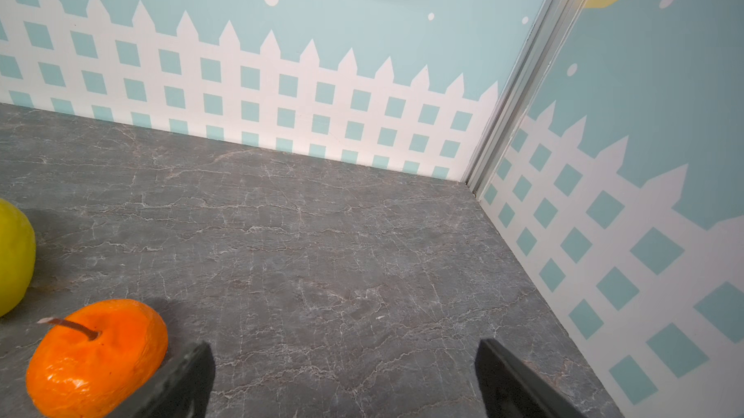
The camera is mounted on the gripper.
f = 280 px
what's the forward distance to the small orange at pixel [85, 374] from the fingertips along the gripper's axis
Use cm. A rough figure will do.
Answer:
Around 3 centimeters forward.
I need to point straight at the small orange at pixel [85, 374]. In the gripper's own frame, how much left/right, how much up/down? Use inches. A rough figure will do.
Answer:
Shift 5 inches left and 2 inches down.
